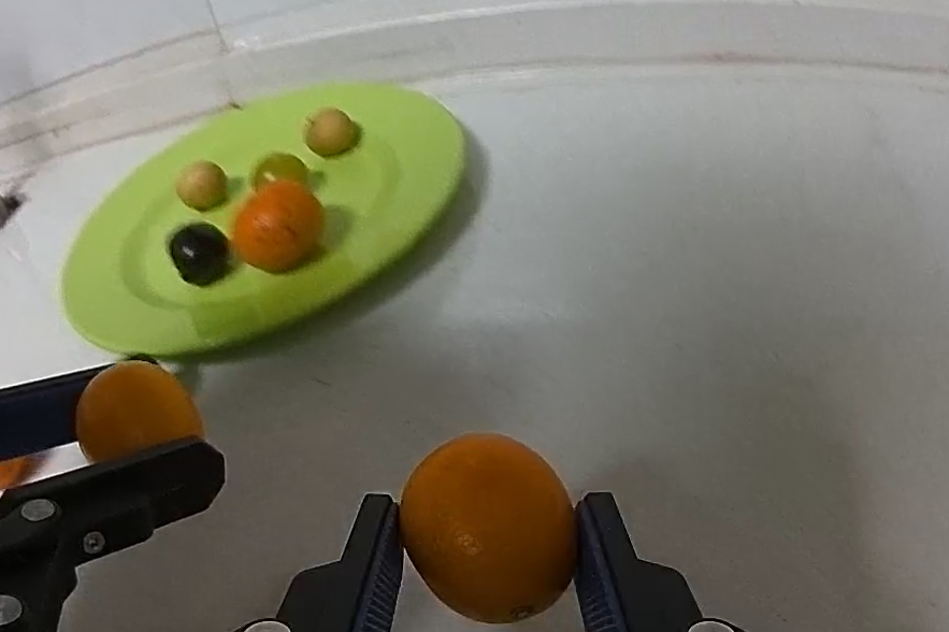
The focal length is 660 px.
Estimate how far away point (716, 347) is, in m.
0.223
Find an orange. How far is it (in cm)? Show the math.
Position in the image: (486, 514)
Opposite edges: (439, 447), (542, 610)
Span in the image = √((542 − 439)² + (610 − 447)²) = 193 px
Physical span ≈ 3.3 cm
Distance = focal length × physical span ÷ span in the image = 660 × 3.3 ÷ 193 = 11.3 cm
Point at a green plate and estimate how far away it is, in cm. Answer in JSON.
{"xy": [384, 194], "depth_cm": 30.4}
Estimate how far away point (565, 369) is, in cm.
22.7
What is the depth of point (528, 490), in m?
0.106
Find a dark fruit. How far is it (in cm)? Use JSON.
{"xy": [199, 252], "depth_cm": 27.1}
